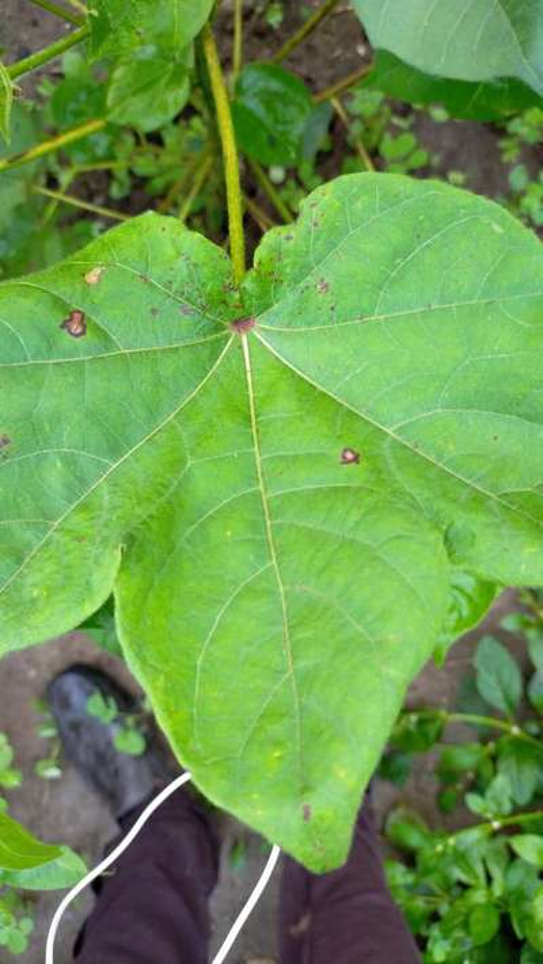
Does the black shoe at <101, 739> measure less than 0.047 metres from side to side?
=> nope
